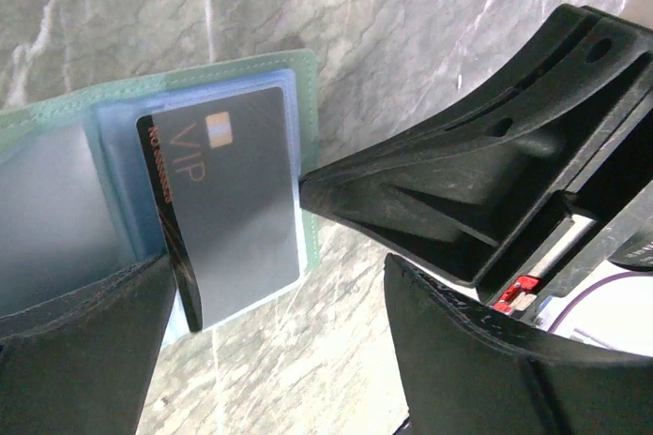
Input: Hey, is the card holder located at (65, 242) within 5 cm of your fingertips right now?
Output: No
